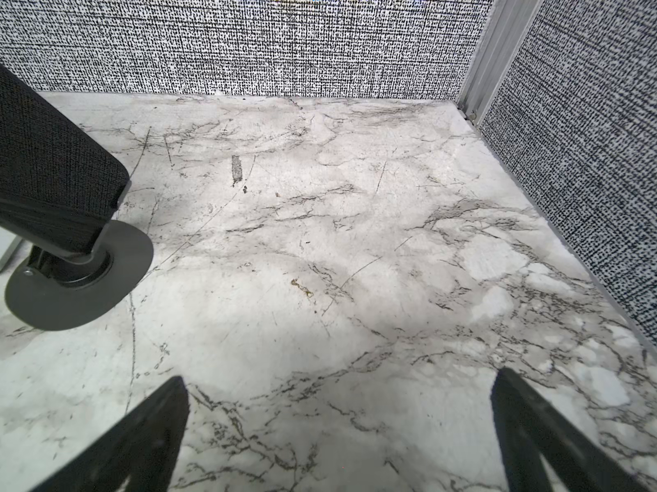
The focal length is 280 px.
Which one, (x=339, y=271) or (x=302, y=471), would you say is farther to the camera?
(x=339, y=271)

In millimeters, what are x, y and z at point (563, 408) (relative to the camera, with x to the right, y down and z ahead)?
(137, 89, 166)

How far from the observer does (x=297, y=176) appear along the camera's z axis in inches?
10.61

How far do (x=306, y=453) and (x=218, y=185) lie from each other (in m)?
0.207

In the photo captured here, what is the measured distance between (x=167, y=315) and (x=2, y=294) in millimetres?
108

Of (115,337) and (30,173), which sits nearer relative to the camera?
(30,173)

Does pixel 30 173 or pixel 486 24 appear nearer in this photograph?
pixel 30 173

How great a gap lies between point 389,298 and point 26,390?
21.5 centimetres

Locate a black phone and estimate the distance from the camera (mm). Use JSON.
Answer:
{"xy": [18, 127], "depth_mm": 131}

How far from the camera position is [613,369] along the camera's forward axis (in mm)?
183

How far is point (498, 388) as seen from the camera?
0.087 meters

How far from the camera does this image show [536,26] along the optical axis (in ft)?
1.101

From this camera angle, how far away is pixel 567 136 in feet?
1.006

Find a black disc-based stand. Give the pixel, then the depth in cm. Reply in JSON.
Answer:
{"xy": [81, 281], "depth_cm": 18.1}

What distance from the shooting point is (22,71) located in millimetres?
348

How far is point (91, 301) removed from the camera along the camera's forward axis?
177 millimetres

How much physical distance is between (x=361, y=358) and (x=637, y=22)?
0.365 m

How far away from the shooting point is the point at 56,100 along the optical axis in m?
0.316

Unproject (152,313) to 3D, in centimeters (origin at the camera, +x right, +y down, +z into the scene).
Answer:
(-11.4, 4.1, 17.8)
